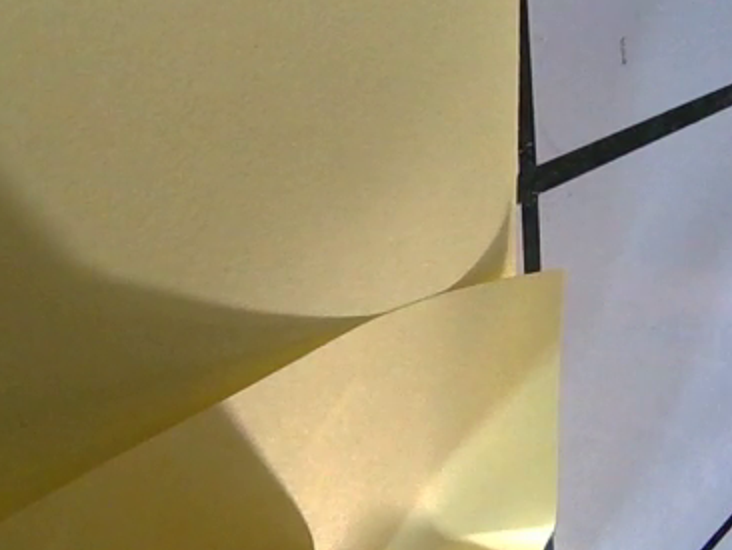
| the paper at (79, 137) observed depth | 0.064 m. |
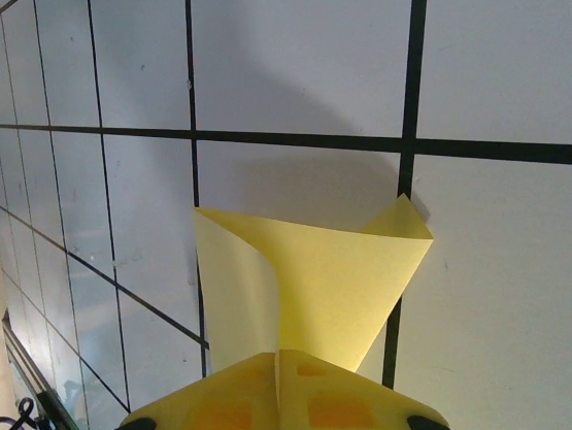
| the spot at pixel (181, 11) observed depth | 0.167 m. |
